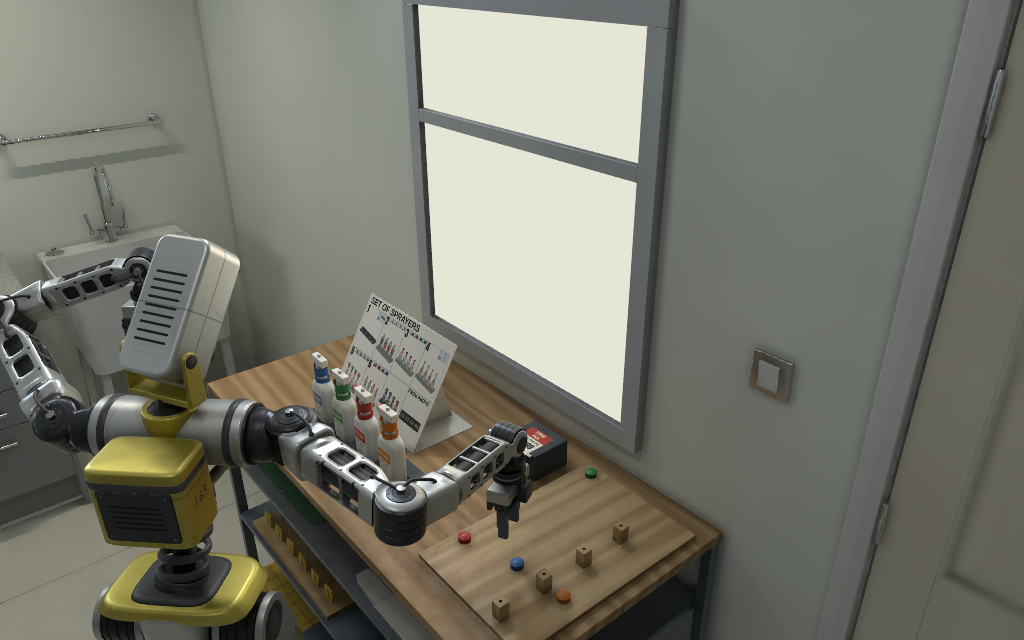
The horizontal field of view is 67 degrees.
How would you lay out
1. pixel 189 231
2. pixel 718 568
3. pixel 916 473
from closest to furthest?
1. pixel 916 473
2. pixel 718 568
3. pixel 189 231

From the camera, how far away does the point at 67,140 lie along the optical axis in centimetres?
308.4

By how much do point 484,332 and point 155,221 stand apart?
6.506ft

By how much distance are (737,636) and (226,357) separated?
2.331 m

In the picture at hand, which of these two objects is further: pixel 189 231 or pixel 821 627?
pixel 189 231

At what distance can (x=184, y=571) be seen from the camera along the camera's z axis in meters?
1.456

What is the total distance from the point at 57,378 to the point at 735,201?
1.333 meters

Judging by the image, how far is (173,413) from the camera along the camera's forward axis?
4.540ft

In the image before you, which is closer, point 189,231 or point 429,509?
point 429,509

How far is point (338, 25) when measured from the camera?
236.9 cm

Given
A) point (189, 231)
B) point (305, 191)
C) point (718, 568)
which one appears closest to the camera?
point (718, 568)

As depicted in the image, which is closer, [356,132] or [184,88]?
[356,132]

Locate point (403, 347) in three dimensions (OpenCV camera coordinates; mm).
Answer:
(-292, 74, 2069)

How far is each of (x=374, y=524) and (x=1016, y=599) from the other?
41.35 inches

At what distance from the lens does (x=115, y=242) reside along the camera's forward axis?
128.01 inches

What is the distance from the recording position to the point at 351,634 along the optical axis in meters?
2.046

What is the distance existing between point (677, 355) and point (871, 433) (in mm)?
438

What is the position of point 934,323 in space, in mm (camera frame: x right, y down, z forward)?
(667, 6, 1211)

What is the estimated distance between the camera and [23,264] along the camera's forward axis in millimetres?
3133

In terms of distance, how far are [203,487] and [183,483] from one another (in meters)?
0.073

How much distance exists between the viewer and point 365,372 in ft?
7.089

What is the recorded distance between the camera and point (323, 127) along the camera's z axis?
264.6cm

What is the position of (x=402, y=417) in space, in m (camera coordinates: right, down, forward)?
(-0.287, 0.256, 2.012)
